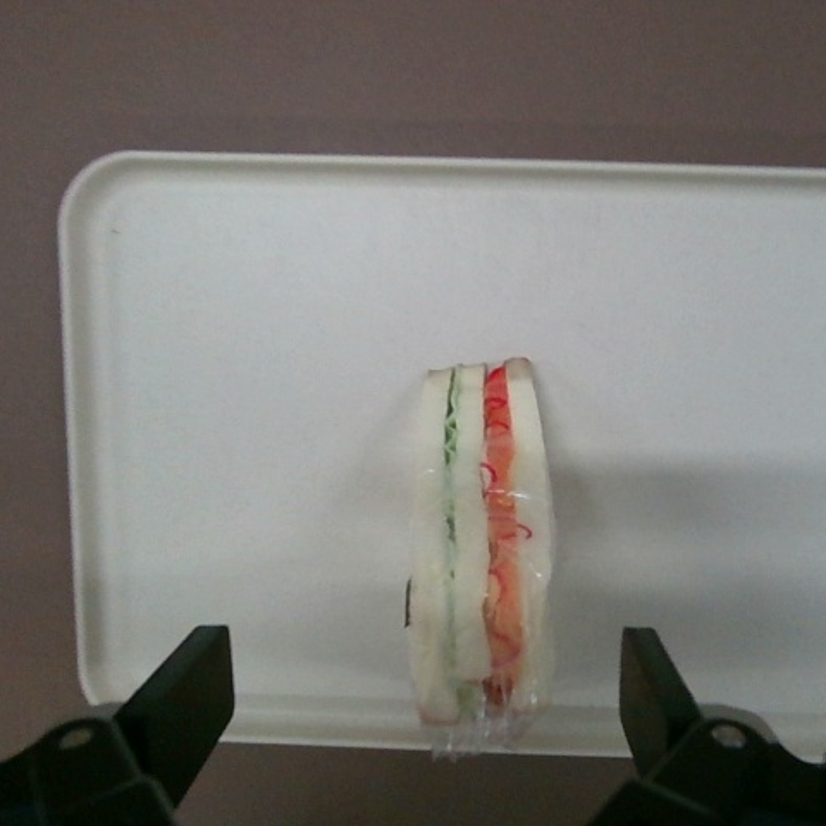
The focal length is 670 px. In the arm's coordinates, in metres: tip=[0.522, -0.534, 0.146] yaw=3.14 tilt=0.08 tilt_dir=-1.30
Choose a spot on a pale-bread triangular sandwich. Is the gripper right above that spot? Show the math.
Pale-bread triangular sandwich: pixel (480, 549)
Spot straight below the gripper: (450, 552)
Offset right in the picture: about 0.011 m
Offset up in the picture: about 0.001 m
Picture right, in the arm's axes = (cos(yaw), sin(yaw)) = (cos(3.14), sin(3.14)) = (-1.000, 0.002)
Picture up, in the arm's axes = (-sin(yaw), cos(yaw)) = (-0.002, -1.000)
Move = offset right * picture right + offset up * picture up = 0.011 * (-1.000, 0.002) + 0.001 * (-0.002, -1.000) = (-0.011, -0.001) m
Goal = tip + move = (0.522, -0.534) + (-0.011, -0.001) = (0.511, -0.535) m
Distance to move = sqrt((-0.011)^2 + (-0.001)^2) = 0.011 m
Lined up (within 0.02 m)? 0.011 < 0.02, so yes
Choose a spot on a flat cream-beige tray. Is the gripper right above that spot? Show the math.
Flat cream-beige tray: pixel (238, 343)
Spot straight below the gripper: (450, 552)
Offset right in the picture: about -0.099 m
Offset up in the picture: about 0.076 m
Picture right, in the arm's axes = (cos(yaw), sin(yaw)) = (cos(3.14), sin(3.14)) = (-1.000, 0.002)
Picture up, in the arm's axes = (-sin(yaw), cos(yaw)) = (-0.002, -1.000)
Move = offset right * picture right + offset up * picture up = -0.099 * (-1.000, 0.002) + 0.076 * (-0.002, -1.000) = (0.099, -0.076) m
Goal = tip + move = (0.522, -0.534) + (0.099, -0.076) = (0.621, -0.610) m
Distance to move = sqrt(0.099^2 + (-0.076)^2) = 0.125 m
Lined up (within 0.02 m)? 0.125 >= 0.02, so no
